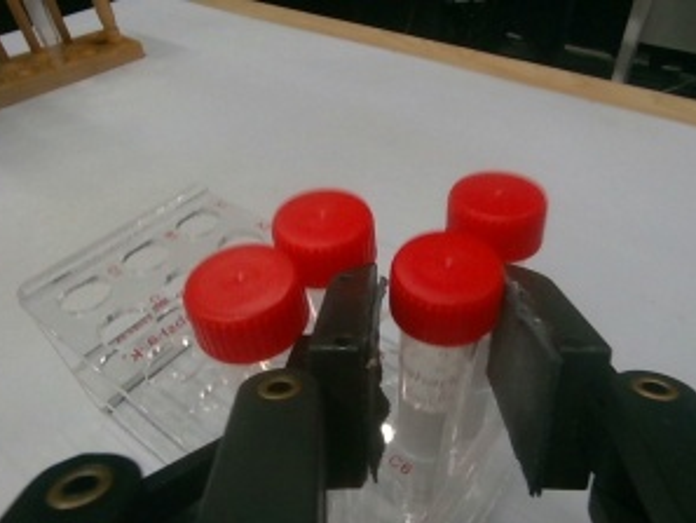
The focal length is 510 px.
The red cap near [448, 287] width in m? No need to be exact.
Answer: approximately 0.02 m
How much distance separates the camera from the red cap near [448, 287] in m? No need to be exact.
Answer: approximately 0.08 m
